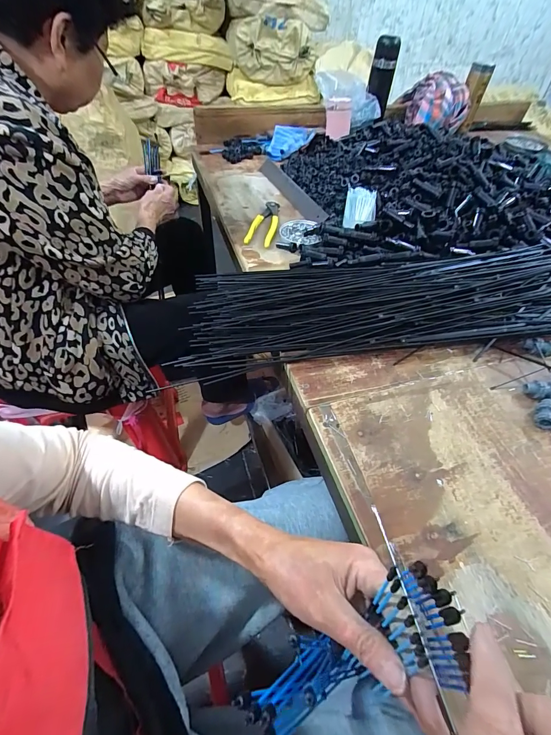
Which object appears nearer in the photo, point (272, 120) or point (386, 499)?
point (386, 499)

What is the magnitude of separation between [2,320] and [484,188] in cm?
89.6

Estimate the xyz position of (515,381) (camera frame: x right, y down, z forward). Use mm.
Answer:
(318, 18, 456)

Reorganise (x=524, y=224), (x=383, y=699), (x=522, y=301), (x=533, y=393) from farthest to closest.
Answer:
(x=524, y=224) > (x=522, y=301) > (x=533, y=393) > (x=383, y=699)

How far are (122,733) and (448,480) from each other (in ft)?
1.28

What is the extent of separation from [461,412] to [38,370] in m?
0.70

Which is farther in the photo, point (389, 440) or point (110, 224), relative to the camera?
point (110, 224)

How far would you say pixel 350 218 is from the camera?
0.68 m

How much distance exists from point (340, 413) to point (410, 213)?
1.446 feet

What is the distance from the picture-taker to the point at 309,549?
0.26m

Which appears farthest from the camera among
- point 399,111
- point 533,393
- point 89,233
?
point 399,111

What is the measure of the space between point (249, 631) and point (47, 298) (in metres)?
0.59

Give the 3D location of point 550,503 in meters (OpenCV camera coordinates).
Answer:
(0.285, 0.141, 0.357)

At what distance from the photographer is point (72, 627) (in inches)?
8.82

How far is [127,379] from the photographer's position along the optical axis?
71.0 cm

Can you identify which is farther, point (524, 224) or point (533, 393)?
point (524, 224)

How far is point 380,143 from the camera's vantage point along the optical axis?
32.47 inches

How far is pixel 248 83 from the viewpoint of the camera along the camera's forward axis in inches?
66.10

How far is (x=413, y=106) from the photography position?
994 millimetres

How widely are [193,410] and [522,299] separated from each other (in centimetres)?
108.9

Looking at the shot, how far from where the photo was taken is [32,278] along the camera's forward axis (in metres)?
0.57

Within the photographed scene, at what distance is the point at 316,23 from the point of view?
5.057ft

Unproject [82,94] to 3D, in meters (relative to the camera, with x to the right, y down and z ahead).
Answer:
(-0.313, -0.443, 0.558)
